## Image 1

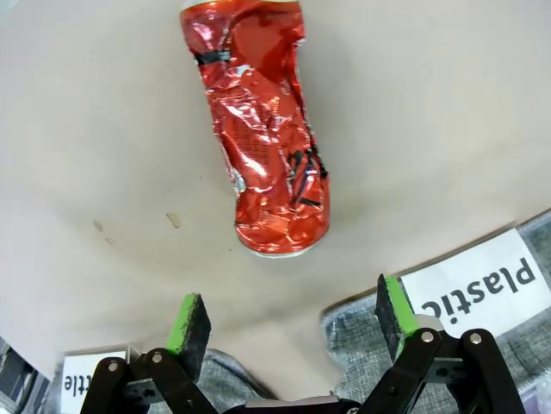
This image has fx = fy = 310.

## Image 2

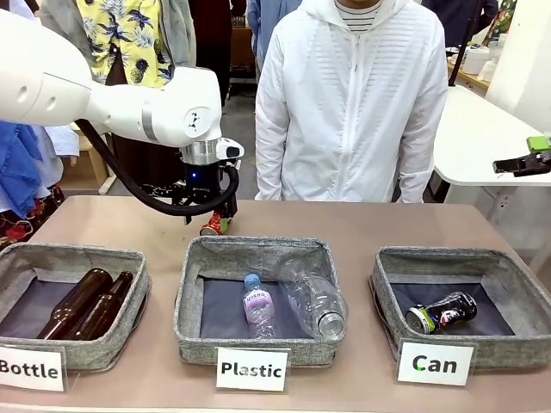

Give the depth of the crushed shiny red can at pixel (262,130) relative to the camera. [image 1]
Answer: 0.132 m
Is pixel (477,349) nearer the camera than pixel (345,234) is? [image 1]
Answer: yes
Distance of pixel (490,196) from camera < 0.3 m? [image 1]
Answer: yes
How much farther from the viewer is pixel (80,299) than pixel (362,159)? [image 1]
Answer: 0.060 m
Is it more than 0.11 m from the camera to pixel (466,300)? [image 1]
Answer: yes
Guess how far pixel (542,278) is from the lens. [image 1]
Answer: 0.169 m
